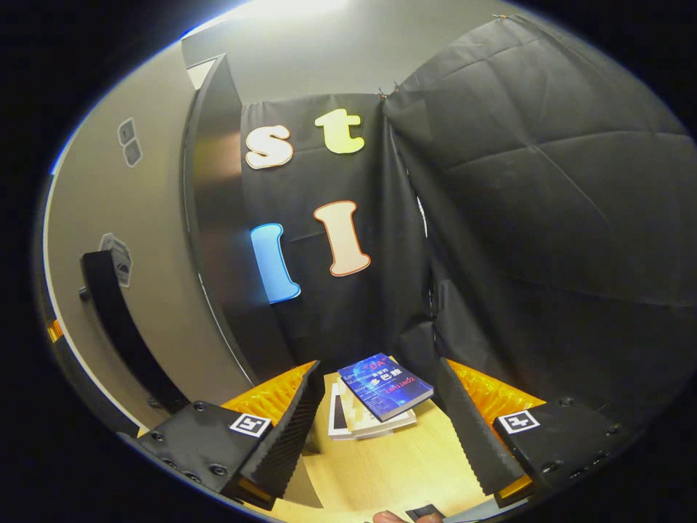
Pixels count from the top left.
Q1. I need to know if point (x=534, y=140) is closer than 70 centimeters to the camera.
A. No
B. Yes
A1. B.

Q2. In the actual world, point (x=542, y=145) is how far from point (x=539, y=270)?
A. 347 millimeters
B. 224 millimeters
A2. A.

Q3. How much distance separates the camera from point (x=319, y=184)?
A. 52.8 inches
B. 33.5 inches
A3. B.

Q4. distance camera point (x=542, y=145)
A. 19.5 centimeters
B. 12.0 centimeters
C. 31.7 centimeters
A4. C.

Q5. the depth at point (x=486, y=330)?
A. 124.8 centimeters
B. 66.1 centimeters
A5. B.

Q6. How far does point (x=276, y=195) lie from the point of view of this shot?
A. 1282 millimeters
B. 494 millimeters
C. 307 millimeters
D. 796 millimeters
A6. D.

